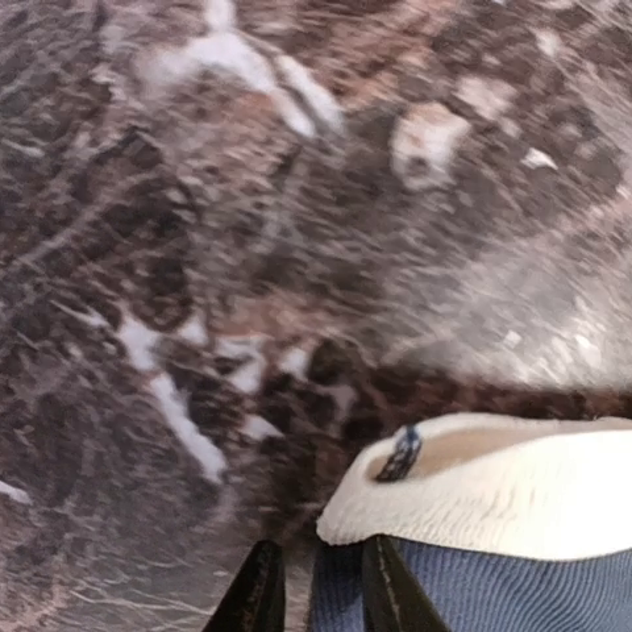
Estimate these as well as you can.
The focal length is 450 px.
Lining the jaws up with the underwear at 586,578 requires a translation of 2.9 inches to the right and 0.6 inches down.
